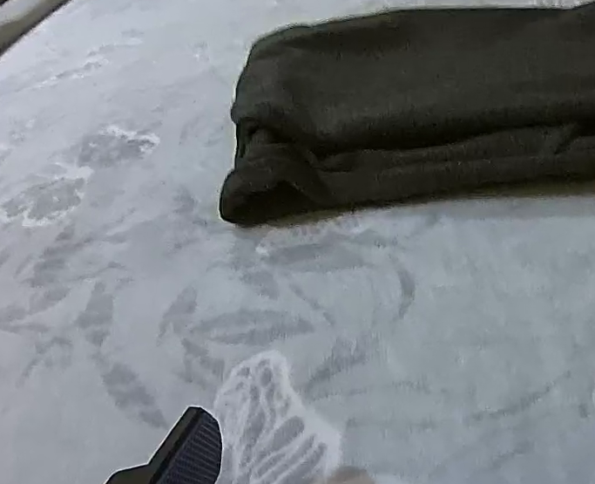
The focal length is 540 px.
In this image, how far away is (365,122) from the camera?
8.84 inches

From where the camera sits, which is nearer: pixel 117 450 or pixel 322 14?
pixel 117 450

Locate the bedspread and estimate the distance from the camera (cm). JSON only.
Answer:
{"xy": [412, 338], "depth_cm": 17.1}

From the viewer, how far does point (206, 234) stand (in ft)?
0.793

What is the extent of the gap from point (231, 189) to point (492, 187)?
0.372ft

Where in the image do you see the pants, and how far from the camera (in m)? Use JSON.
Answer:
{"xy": [524, 102], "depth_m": 0.214}

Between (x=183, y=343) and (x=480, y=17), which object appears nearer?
(x=183, y=343)

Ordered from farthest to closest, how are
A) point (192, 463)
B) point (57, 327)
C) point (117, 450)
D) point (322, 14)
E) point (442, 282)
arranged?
point (322, 14) > point (57, 327) > point (442, 282) > point (117, 450) > point (192, 463)

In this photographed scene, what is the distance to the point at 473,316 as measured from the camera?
6.83 inches

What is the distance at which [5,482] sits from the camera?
0.521ft

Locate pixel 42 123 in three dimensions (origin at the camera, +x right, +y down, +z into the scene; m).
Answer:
(-0.219, -0.099, 0.412)

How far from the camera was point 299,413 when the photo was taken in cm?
15.8

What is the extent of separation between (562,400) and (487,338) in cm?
3.3

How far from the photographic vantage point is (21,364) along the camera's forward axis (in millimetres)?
201

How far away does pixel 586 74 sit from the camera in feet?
0.752

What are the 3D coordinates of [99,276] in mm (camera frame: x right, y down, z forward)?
(-91, 14, 234)

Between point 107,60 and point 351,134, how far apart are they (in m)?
0.385

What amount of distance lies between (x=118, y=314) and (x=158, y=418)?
0.058m

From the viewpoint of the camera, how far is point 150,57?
0.480 meters
